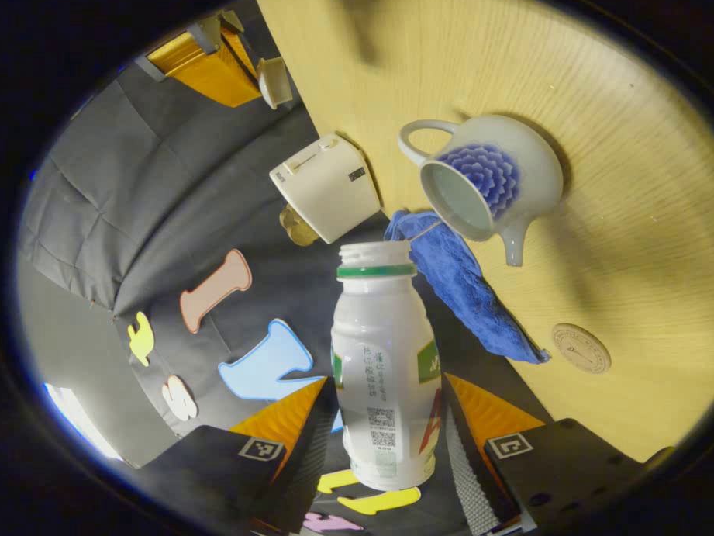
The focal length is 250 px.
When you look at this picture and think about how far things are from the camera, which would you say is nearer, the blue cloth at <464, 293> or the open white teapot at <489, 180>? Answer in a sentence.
Weighing the blue cloth at <464, 293> against the open white teapot at <489, 180> for camera distance, the nearer is the open white teapot.

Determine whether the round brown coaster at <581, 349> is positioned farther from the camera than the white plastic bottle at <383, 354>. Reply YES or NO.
YES.

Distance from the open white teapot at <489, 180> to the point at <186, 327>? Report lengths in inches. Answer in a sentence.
Measured in 3D, the distance from the point at <186, 327> to the open white teapot at <489, 180> is 34.9 inches.

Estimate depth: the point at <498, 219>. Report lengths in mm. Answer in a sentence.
In camera coordinates, the point at <498, 219> has a depth of 95 millimetres.

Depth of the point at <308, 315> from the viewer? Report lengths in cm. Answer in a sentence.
In this image, the depth of the point at <308, 315> is roughly 56.9 centimetres.

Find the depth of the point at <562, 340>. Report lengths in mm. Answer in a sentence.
The z-distance from the camera to the point at <562, 340> is 201 millimetres.

